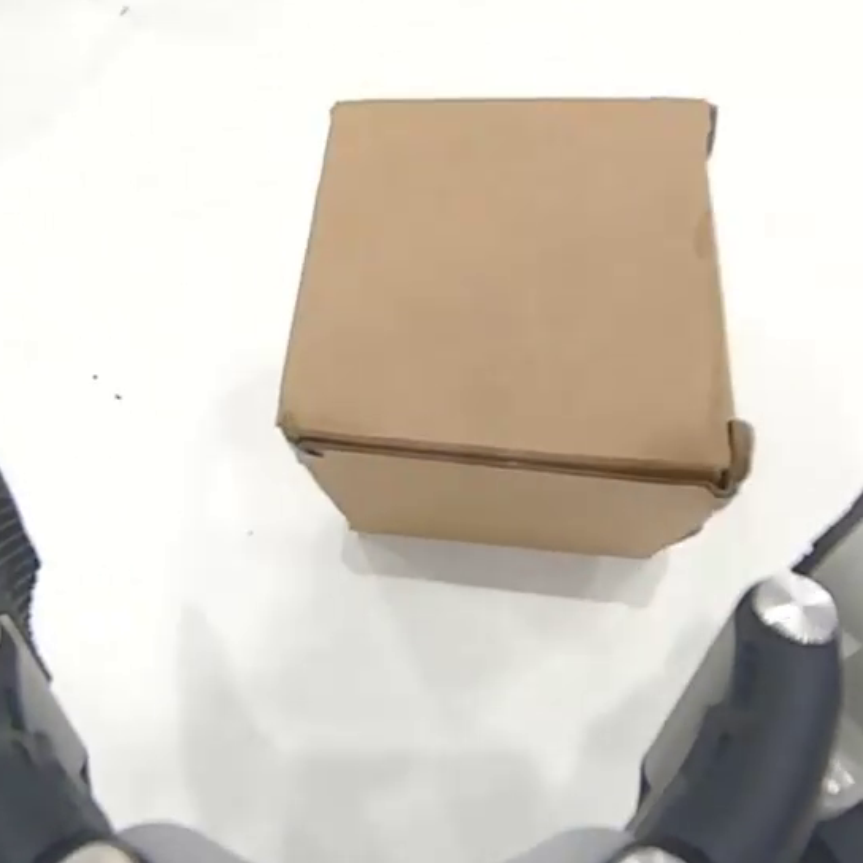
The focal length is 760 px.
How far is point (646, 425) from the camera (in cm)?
13.2
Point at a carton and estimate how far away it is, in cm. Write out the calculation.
Location: (514, 316)
Opposite edges: (291, 329), (725, 329)
Size in the image = 725 - 291 = 434 px
True size ≈ 8.2 cm
Depth = focal length · true size / size in the image = 760 · 8.2 / 434 = 14.4 cm
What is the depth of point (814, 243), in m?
0.231
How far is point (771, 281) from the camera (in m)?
0.228
